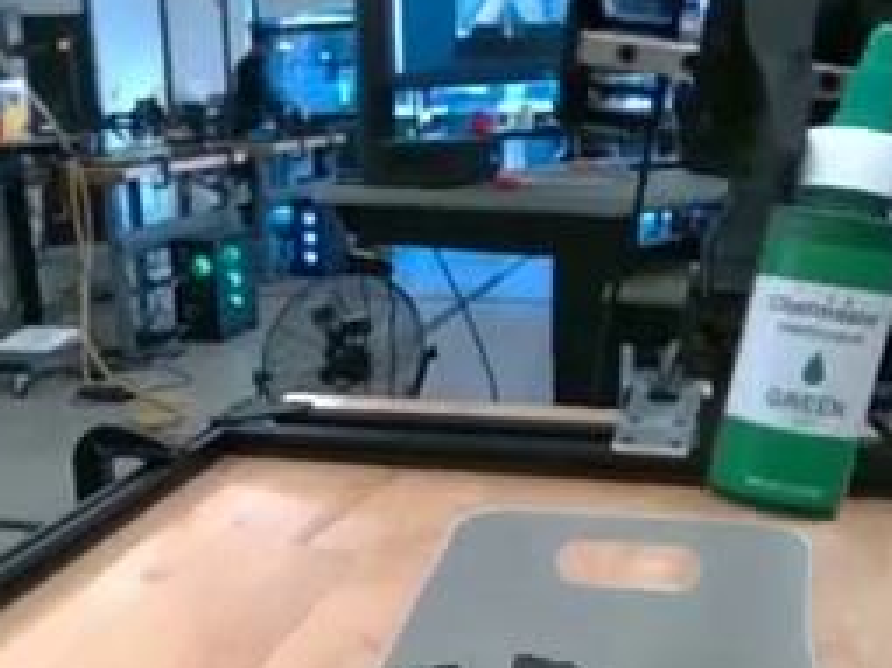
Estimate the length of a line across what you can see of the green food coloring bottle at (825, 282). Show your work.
Physical size ≈ 12.2 cm
Edge pixels: (772, 507), (887, 27)
Size in the image = sqrt((887 - 772)^2 + (507 - 27)^2) = 494 px
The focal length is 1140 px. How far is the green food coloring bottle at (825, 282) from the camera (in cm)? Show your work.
Depth = focal length * physical size / size in the image = 1140 * 12.2 / 494 = 28.2 cm
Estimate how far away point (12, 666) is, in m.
0.540
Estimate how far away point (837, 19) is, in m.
0.330
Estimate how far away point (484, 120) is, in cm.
136.1
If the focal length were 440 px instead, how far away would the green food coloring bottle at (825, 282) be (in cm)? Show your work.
Depth = focal length * physical size / size in the image = 440 * 12.2 / 494 = 10.9 cm
